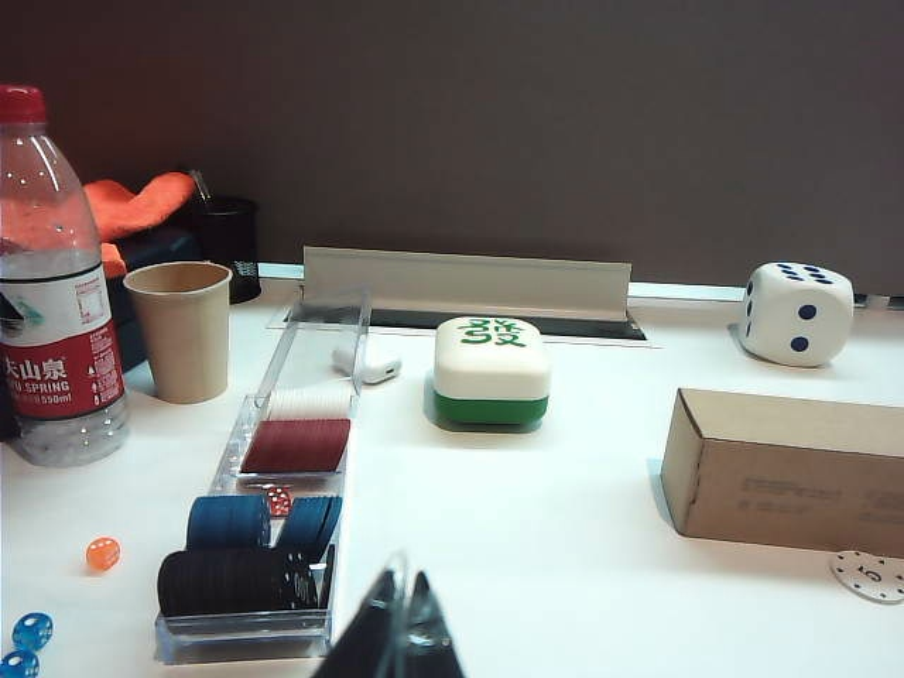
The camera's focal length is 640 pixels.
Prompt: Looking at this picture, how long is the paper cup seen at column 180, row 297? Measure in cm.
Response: 11.0

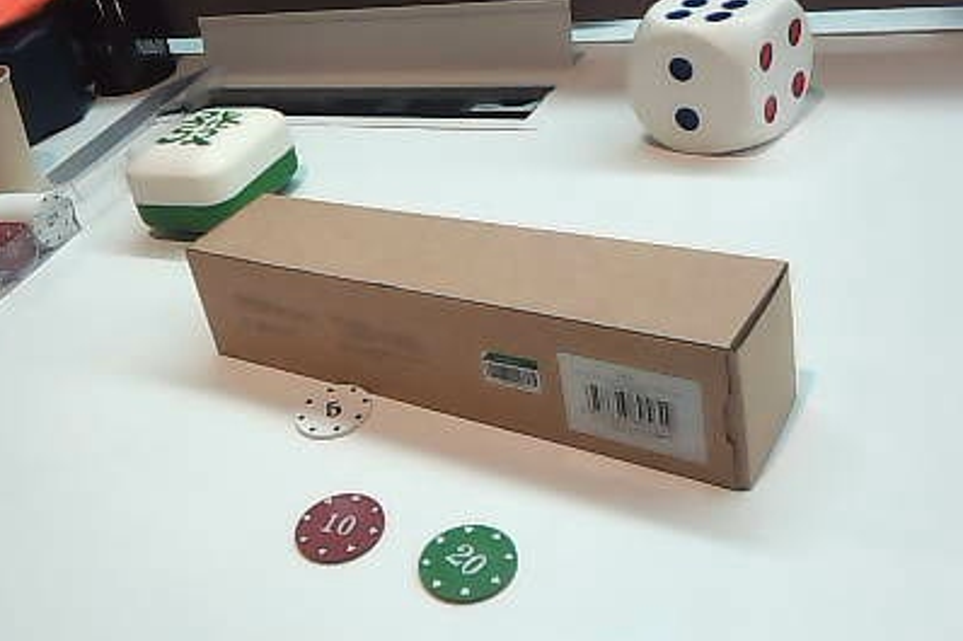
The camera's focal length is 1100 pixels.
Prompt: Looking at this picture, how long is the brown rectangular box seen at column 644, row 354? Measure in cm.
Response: 29.0

